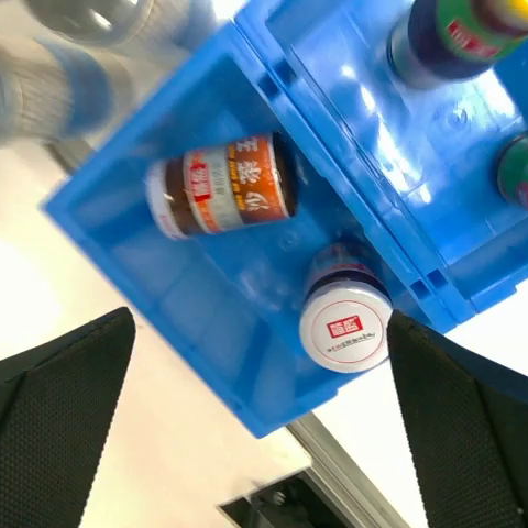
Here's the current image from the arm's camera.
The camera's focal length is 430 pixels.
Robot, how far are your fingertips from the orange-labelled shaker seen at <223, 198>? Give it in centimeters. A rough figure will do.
15
